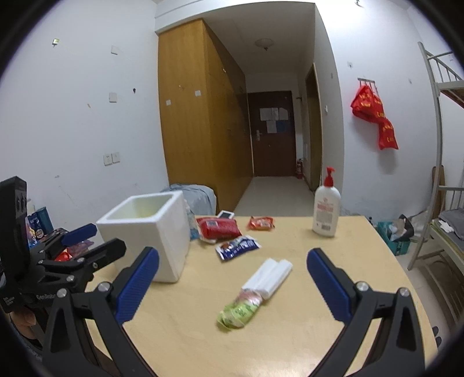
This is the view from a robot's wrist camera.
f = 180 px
Q: Give me the width of the red pack seen at (213, 228), please. Report lengths in centimeters. Leave out the unit.
A: 6.1
Q: What is the distance between the camera and the small orange packet seen at (264, 223) (centimeters)? Leave out the unit.
A: 55.1
Q: How long is the red pack seen at (213, 228) in reality (centimeters)? Leave out the unit.
A: 11.0
Q: What's the camera depth reading for the blue packet seen at (228, 250) (centimeters)? Leave out the unit.
A: 43.7
